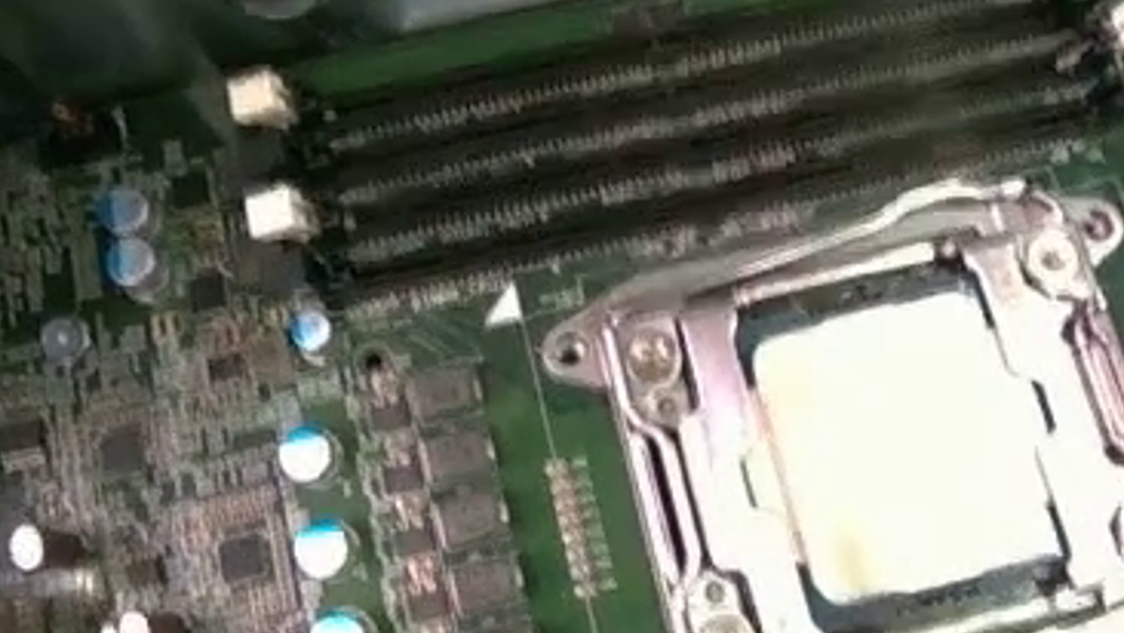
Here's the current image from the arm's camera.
Query: Width across the cpu, please. Use centimeters. Use a full sentence.
Result: To grasp the cpu, the gripper must open about 4.3 cm.
Query: Can you tell how far the cpu is from the camera? Use centimeters. Use a full sentence.
Result: The distance from the camera to the cpu is 19.2 cm.
